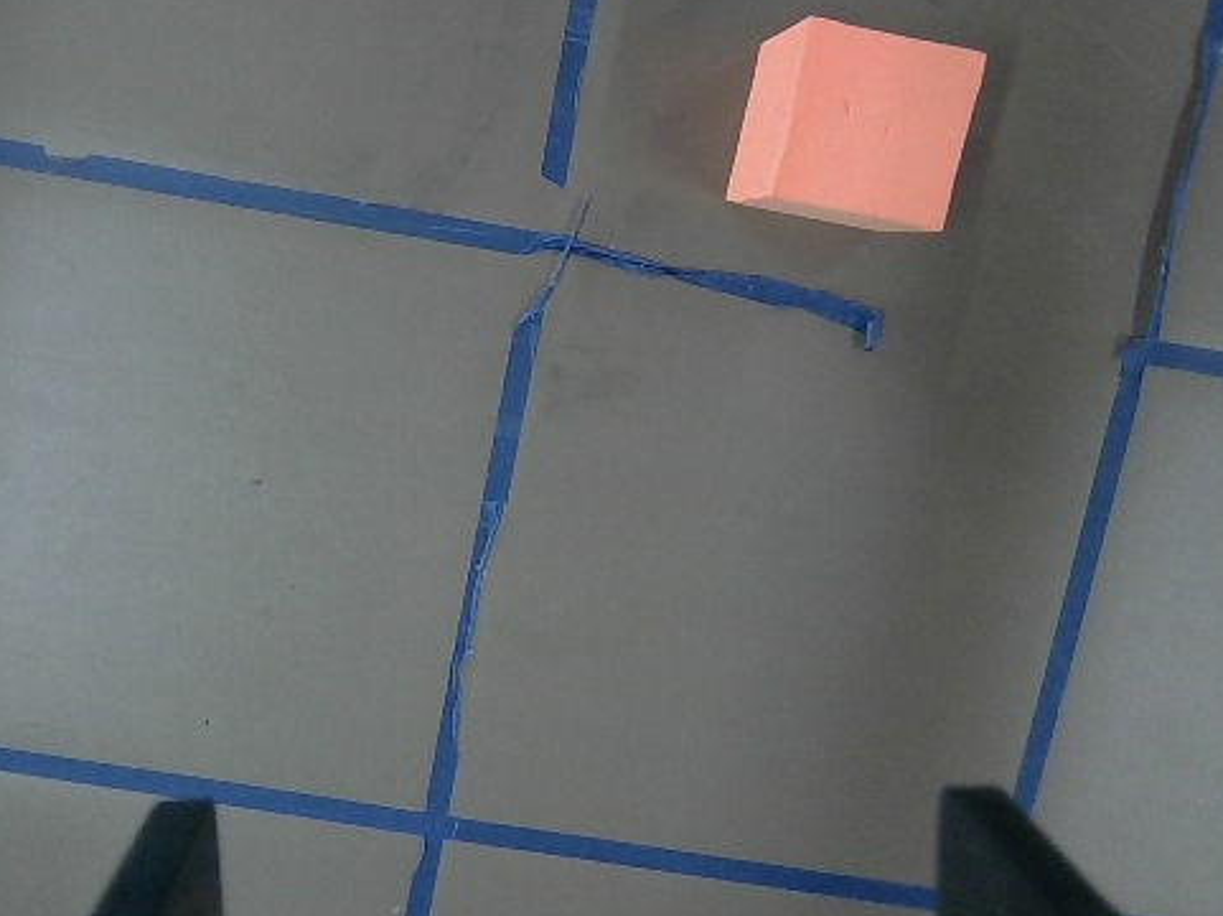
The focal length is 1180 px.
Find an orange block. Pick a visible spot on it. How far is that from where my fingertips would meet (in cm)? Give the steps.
Where the fingertips would meet: at (571, 821), depth ≈ 16.0 cm
Orange block: at (855, 128), depth ≈ 38.7 cm
Ahead = object depth - fingertip depth = 38.7 - 16.0 = 22.7 cm
Right of the fingertips ≈ 11.0 cm
Down from the fingertips ≈ -14.6 cm
Distance = √(ahead² + right² + down²) = √(22.7² + 11.0² + (-14.6)²) = 29.1 cm
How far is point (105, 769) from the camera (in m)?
0.476
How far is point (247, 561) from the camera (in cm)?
46.5
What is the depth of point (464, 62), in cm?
44.0
